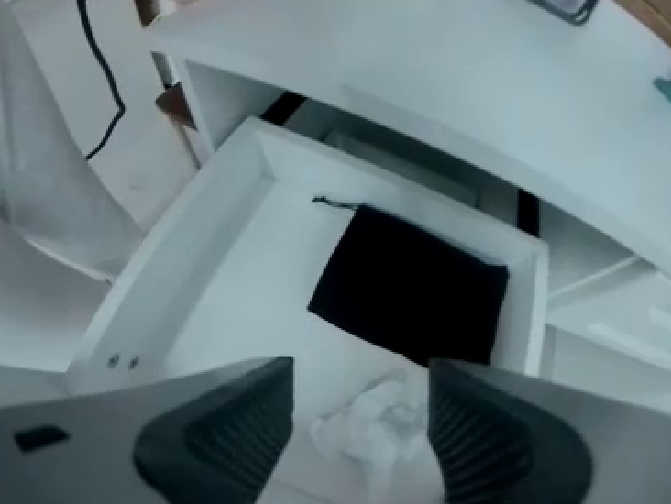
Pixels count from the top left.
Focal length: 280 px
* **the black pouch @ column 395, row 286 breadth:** 4.7 in
